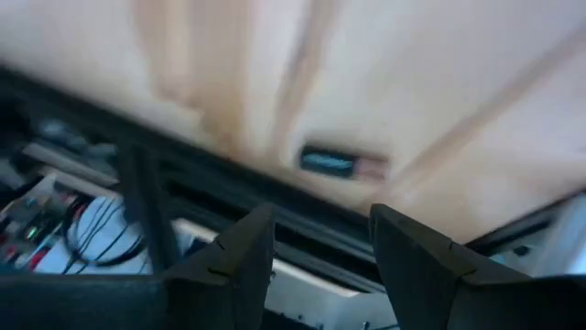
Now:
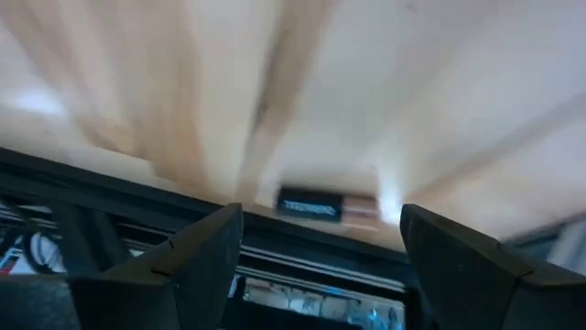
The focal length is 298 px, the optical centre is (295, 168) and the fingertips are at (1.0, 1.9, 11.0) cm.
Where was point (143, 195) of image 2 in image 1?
[189, 150]
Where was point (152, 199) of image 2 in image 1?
[195, 154]
